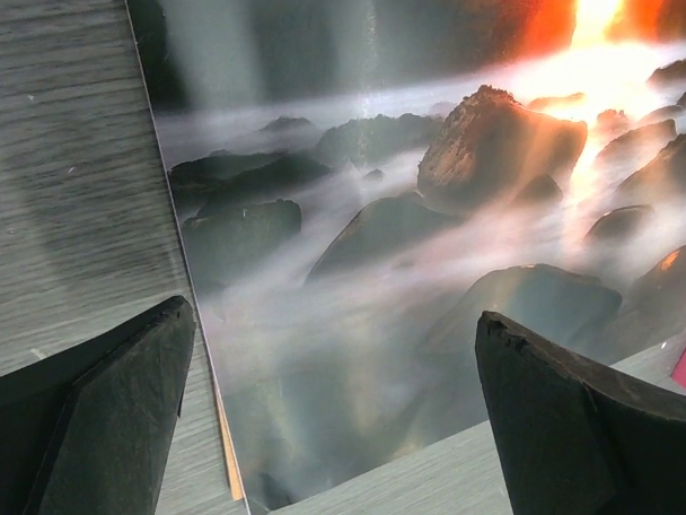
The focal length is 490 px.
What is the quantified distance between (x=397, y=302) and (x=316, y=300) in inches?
1.44

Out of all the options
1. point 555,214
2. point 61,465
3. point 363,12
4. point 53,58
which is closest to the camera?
point 61,465

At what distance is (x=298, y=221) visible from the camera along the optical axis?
0.533 feet

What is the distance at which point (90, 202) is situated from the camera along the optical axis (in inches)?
5.24

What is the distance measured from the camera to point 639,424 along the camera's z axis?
66 mm

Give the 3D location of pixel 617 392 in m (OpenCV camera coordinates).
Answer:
(0.046, 0.023, 0.081)

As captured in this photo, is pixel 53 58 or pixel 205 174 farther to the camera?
pixel 205 174

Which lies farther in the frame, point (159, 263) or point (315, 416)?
point (315, 416)

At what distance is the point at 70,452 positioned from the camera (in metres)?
0.082

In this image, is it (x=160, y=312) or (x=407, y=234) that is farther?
(x=407, y=234)

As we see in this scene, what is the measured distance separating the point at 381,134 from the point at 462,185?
42mm

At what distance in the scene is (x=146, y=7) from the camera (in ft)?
0.378

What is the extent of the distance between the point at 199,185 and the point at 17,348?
2.89 inches

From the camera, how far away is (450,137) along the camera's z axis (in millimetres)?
169

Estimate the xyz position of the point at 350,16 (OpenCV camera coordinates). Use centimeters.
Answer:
(0.2, -6.8, 13.6)

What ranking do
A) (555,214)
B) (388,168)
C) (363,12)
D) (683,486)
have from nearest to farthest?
(683,486), (363,12), (388,168), (555,214)

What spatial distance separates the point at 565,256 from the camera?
0.753ft

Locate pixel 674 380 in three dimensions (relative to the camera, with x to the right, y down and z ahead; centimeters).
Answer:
(25.6, 9.5, 37.2)

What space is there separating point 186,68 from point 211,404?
12.4 centimetres

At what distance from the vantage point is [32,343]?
147mm

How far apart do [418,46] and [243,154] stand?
0.063 m

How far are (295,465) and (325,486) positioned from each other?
30 mm

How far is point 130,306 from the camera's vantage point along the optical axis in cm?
15.4
